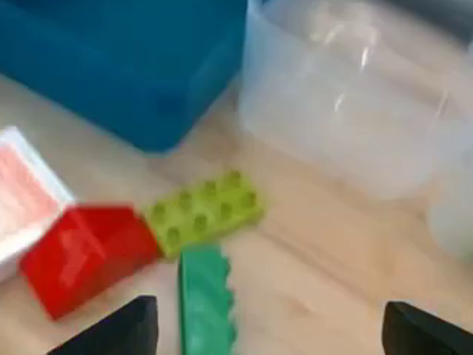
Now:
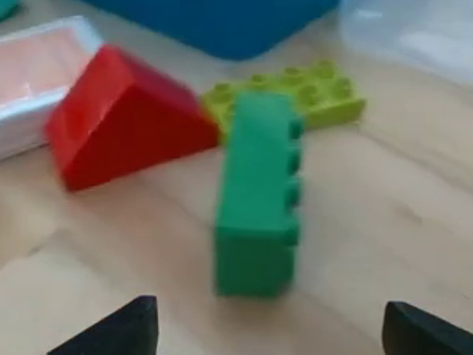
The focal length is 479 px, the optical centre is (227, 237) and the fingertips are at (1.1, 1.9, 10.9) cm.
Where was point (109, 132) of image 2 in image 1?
[85, 276]
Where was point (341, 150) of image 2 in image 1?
[247, 250]
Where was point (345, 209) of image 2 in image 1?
[258, 308]
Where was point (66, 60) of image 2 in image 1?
[22, 189]
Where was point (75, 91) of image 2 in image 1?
[50, 240]
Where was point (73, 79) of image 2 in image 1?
[43, 224]
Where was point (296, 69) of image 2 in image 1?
[214, 183]
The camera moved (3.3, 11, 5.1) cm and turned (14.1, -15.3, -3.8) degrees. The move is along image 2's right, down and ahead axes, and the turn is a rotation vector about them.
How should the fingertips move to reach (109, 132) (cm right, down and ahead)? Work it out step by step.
Match in image 1: (85, 276)
Lens distortion: small
With the camera's turn undone = (85, 276) rotated by (-14.1, 15.3, 3.8) degrees = (208, 390)
Shift in y = 390 - 132 = 258 px
Pixels from centre = 390 - 237 = 153 px
Depth = (focal length * move down - pixels from centre * move ahead) / shift = (479 * 11 - 153 * 5.1) / 258 = (5269 - 780.3) / 258 = 4488.7 / 258 = 17.4 cm
Right of the camera = (x - centre x) * depth / focal length = (109 - 227) * 17.4 / 479 = -4.3 cm
Down from the camera = (y - centre y) * depth / focal length = (132 - 237) * 17.4 / 479 = -3.8 cm
Offset = (right, down, depth) - fingertips = (-4.3, -3.8, 17.4) - (1.1, 1.9, 10.9) = (-5.4, -5.7, 6.5) cm
If I closed now, would that point be between the fingertips? no
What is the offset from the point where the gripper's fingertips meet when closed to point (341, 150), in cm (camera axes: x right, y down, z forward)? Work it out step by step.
Match in image 1: (247, 250)
Lens distortion: small
With the camera's turn undone = (247, 250) rotated by (-14.1, 15.3, 3.8) degrees = (379, 382)
Shift in y = 382 - 150 = 232 px
Pixels from centre = 382 - 237 = 145 px
Depth = (focal length * move down - pixels from centre * move ahead) / shift = (479 * 11 - 145 * 5.1) / 232 = (5269 - 739.5) / 232 = 4529.5 / 232 = 19.5 cm
Right of the camera = (x - centre x) * depth / focal length = (341 - 227) * 19.5 / 479 = 4.6 cm
Down from the camera = (y - centre y) * depth / focal length = (150 - 237) * 19.5 / 479 = -3.5 cm
Offset = (right, down, depth) - fingertips = (4.6, -3.5, 19.5) - (1.1, 1.9, 10.9) = (3.5, -5.4, 8.6) cm
If I closed now, would that point be between the fingertips? no
